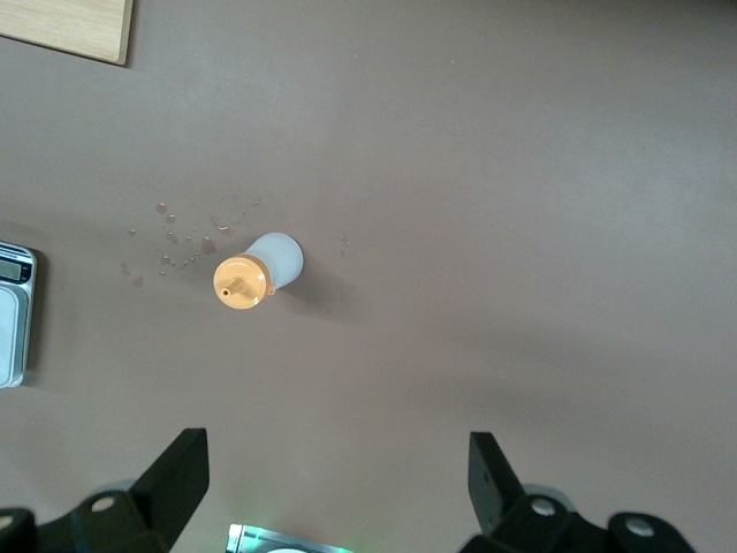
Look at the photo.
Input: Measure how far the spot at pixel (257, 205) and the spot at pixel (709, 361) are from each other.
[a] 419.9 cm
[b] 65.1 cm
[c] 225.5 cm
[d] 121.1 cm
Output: b
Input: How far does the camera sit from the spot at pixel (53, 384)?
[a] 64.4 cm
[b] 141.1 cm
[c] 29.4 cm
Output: a
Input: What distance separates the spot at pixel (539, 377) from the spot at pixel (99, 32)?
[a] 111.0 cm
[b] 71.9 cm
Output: b
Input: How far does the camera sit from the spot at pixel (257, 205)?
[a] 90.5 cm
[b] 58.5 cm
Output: b
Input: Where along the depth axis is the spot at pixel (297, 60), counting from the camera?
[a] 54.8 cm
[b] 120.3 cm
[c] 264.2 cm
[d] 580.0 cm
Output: a
